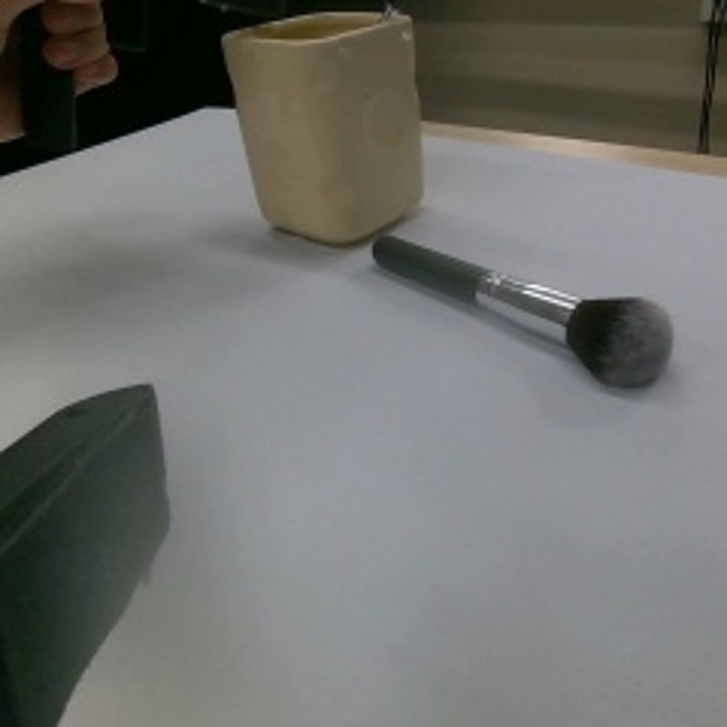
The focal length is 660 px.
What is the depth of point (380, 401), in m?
0.255
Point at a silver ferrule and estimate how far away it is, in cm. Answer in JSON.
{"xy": [537, 307], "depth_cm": 27.4}
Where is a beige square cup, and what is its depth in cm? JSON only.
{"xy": [319, 68], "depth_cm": 31.2}
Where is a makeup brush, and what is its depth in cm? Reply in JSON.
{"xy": [613, 328], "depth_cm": 24.3}
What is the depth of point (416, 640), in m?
0.171
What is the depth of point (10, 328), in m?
0.327
